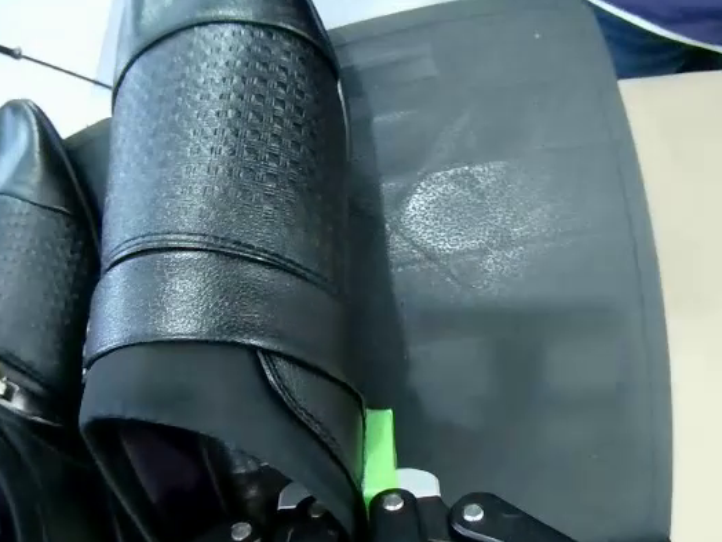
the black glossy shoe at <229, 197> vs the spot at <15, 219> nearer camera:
black glossy shoe at <229, 197>
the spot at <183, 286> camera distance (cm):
9.8
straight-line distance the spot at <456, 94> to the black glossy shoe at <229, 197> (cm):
12.1
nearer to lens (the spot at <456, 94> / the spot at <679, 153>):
spot at <456, 94>
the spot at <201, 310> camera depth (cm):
9.7
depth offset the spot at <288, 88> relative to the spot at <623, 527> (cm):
-5.0
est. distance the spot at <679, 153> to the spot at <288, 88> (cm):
26.3
